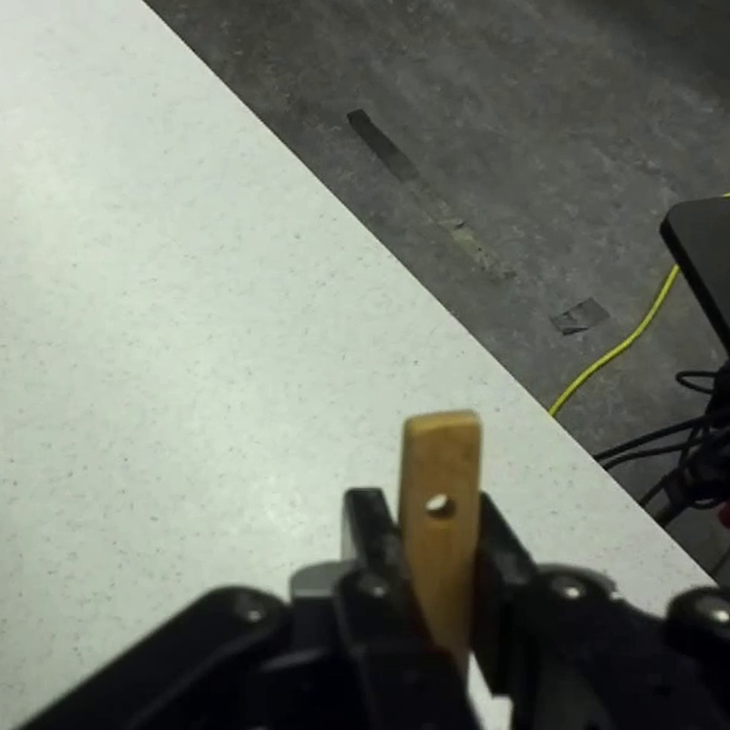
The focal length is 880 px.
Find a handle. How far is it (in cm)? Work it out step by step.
Pixel: (441, 546)
Edges: (401, 542), (477, 543)
Span in the image = sqrt((477 - 401)**2 + (543 - 542)**2) = 76 px
Real span ~ 1.3 cm
Distance from the camera = focal length * real span / span in the image = 880 * 1.3 / 76 = 15.1 cm
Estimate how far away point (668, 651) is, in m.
0.106
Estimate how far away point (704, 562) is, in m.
1.390
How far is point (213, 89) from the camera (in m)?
0.543
